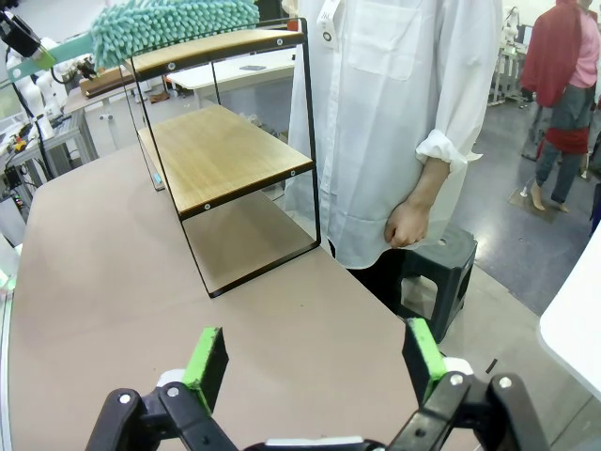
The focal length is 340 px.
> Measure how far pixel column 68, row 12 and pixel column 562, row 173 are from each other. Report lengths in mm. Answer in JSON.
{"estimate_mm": 6674}
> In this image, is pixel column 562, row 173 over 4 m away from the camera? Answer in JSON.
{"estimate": false}
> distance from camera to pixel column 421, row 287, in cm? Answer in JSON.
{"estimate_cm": 144.7}
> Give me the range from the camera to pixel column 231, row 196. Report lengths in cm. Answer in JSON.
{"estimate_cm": 43.2}
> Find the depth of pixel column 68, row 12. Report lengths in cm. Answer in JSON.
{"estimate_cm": 368.1}
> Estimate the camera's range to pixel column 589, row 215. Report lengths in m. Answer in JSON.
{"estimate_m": 1.799}
